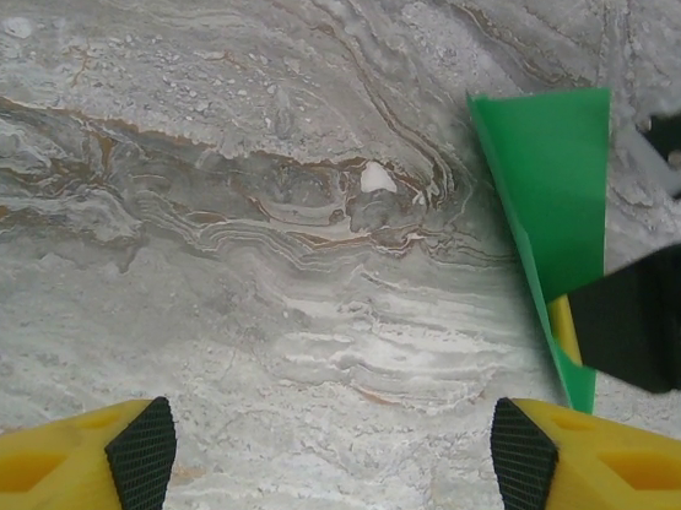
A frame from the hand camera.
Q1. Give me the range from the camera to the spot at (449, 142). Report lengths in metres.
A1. approx. 0.287 metres

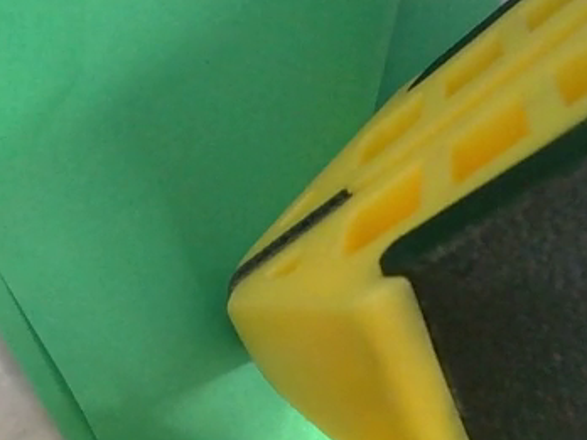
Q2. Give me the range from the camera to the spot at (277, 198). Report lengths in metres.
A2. approx. 0.093 metres

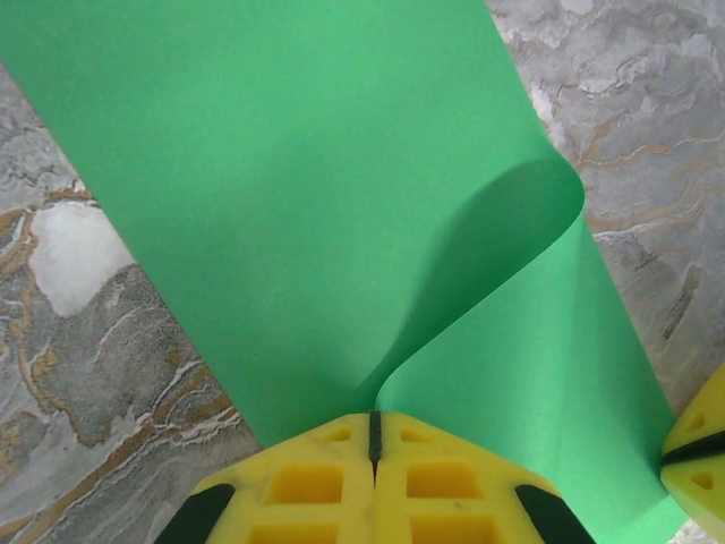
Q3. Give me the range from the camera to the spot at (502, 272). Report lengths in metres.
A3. approx. 0.107 metres

